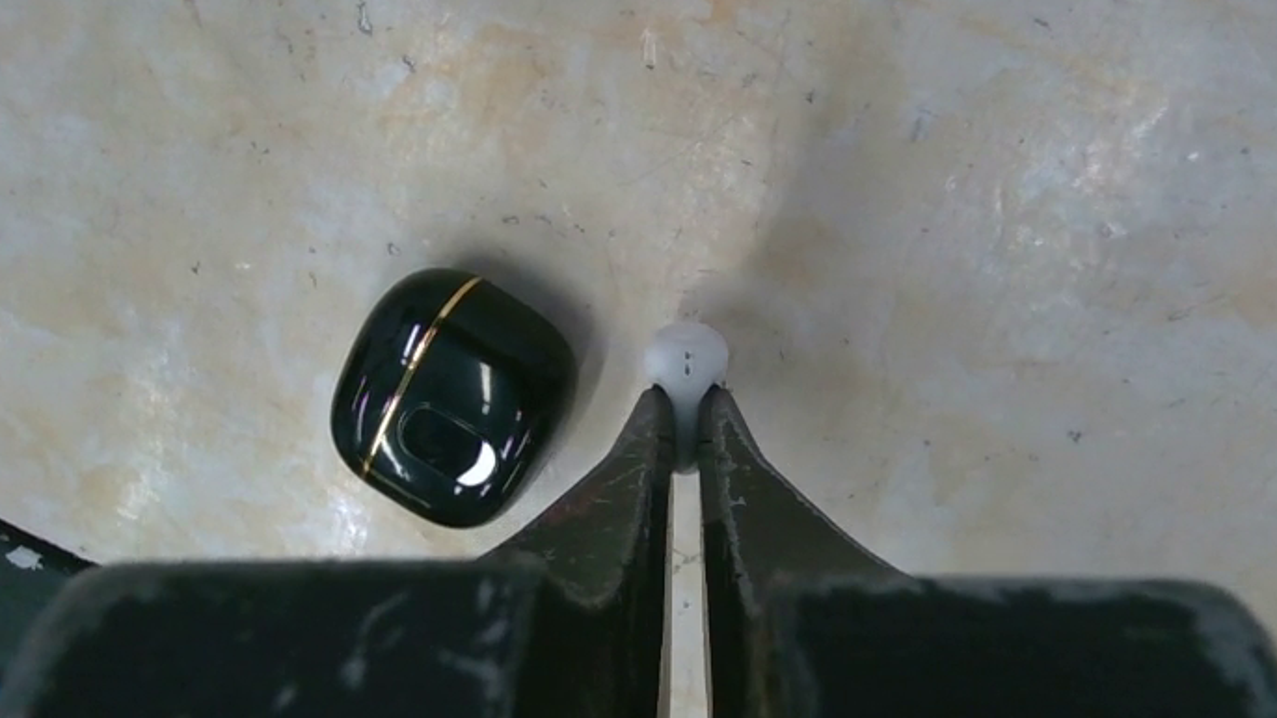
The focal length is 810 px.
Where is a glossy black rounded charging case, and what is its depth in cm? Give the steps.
Pixel: (458, 380)
Edge pixels: (358, 336), (541, 454)
Size in the image = sqrt((541 - 358)^2 + (454 - 336)^2) = 218 px
True size ≈ 4.3 cm
Distance from the camera = focal length * true size / size in the image = 810 * 4.3 / 218 = 16.0 cm
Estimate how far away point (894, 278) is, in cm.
15.0
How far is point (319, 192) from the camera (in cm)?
17.0
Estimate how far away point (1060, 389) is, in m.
0.15
